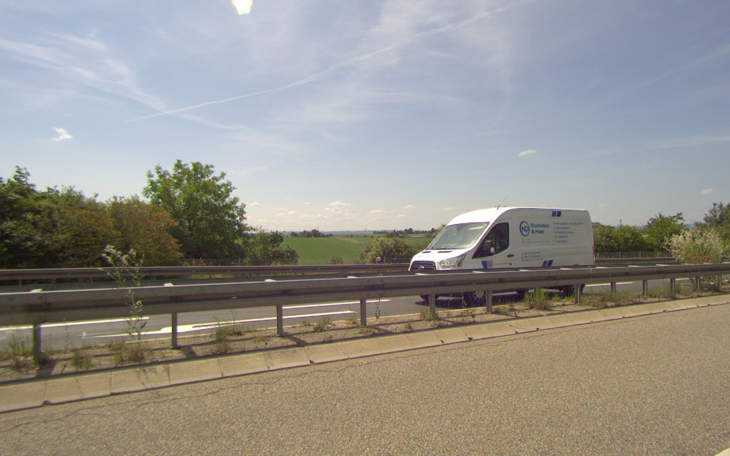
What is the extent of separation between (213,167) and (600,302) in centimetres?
3102

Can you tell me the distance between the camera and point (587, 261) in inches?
397

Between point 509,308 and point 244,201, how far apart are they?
3100cm

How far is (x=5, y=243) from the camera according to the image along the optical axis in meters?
16.4

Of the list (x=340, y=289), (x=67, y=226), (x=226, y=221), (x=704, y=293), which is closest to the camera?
(x=340, y=289)

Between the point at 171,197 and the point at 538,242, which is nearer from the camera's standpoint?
the point at 538,242

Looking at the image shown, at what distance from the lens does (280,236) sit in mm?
50202

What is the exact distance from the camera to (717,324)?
734 cm

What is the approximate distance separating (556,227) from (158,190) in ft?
92.2

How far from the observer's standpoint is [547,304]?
325 inches

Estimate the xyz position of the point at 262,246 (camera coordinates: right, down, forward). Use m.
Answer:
(-8.57, 1.51, 35.51)

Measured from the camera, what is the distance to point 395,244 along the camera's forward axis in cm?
3936

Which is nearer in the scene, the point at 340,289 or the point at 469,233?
the point at 340,289

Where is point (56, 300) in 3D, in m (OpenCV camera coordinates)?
(-3.12, 0.70, 4.29)

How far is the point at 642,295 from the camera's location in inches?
390

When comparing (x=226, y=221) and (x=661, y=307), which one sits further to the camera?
(x=226, y=221)

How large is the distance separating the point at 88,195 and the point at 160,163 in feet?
52.2

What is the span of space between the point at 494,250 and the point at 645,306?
326 centimetres

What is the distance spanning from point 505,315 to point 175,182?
31.4m

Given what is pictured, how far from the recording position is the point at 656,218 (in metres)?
47.2

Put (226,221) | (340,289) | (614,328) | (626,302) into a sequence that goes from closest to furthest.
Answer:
(340,289) < (614,328) < (626,302) < (226,221)

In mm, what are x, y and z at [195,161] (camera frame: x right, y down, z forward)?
(-13471, -5050, 33790)

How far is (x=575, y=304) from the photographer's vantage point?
8400mm
